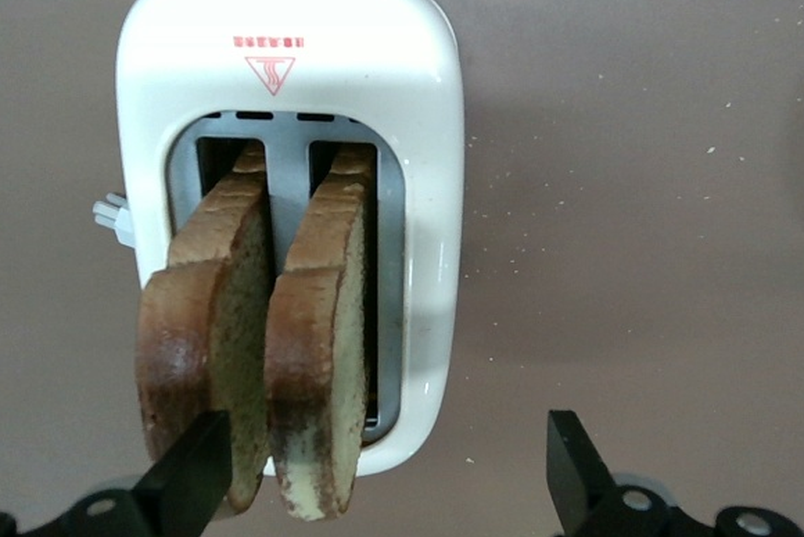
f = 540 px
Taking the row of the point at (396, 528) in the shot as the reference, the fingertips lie above it.
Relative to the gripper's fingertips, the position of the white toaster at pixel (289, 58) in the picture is higher.
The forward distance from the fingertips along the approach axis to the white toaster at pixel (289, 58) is 0.03m.
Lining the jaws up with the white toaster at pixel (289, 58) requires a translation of 0.04m to the left and 0.11m up.
